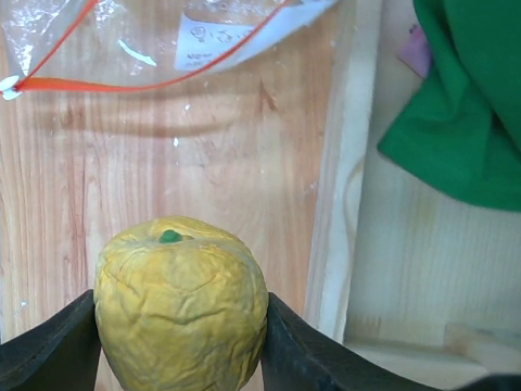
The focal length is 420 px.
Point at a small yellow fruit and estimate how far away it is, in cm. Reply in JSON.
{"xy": [182, 293], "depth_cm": 11.2}
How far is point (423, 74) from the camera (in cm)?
28.0
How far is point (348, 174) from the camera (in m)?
0.24
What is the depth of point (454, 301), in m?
0.28
